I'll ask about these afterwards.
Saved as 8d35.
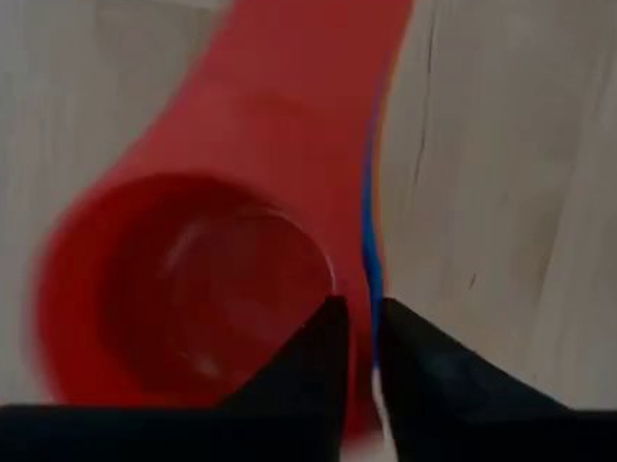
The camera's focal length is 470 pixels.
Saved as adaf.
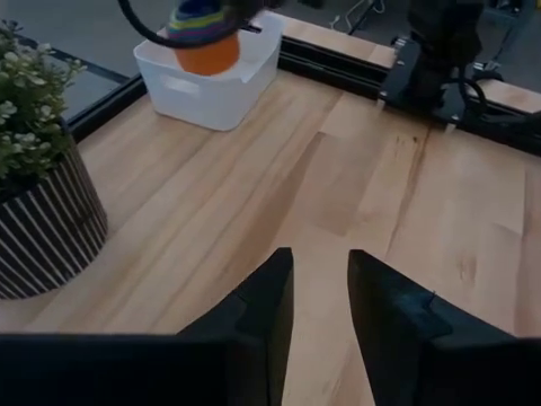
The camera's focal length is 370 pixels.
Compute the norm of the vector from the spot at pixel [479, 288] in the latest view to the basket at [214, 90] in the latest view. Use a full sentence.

Going straight from the spot at pixel [479, 288] in the latest view to the basket at [214, 90] in the latest view covers 363 millimetres.

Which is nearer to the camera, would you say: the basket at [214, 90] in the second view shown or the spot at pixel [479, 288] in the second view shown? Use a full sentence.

Of the basket at [214, 90] in the second view shown and the spot at pixel [479, 288] in the second view shown, the lower depth value goes to the spot at pixel [479, 288] in the second view shown.

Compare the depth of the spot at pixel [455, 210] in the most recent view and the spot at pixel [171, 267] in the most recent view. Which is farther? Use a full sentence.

Checking the spot at pixel [455, 210] in the most recent view against the spot at pixel [171, 267] in the most recent view, the farther from the camera turns out to be the spot at pixel [455, 210] in the most recent view.

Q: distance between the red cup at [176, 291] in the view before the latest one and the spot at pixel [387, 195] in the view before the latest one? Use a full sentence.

As the crow flies, the red cup at [176, 291] in the view before the latest one to the spot at pixel [387, 195] in the view before the latest one is 83 millimetres.

